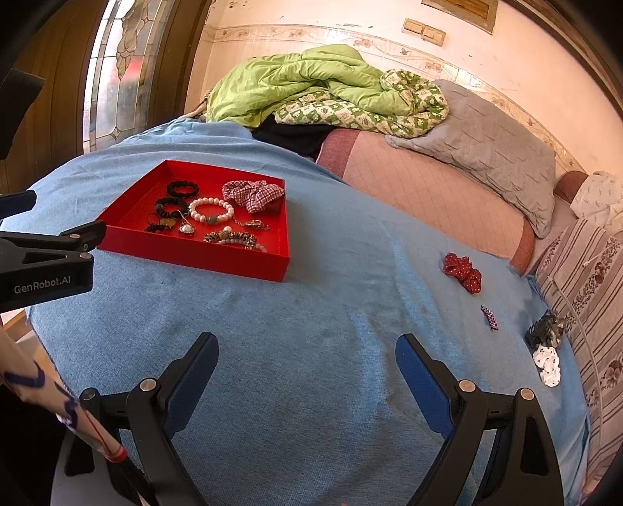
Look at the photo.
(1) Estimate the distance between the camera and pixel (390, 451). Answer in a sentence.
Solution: Relative to the camera, pixel (390, 451) sits at a depth of 135 millimetres.
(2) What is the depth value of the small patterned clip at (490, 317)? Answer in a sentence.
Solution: The camera depth at the small patterned clip at (490, 317) is 321 millimetres.
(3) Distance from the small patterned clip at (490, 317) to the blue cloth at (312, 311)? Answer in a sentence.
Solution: The distance from the blue cloth at (312, 311) to the small patterned clip at (490, 317) is 326 millimetres.
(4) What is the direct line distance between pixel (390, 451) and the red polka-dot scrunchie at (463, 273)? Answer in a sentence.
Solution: Between pixel (390, 451) and the red polka-dot scrunchie at (463, 273), the distance is 349 millimetres.
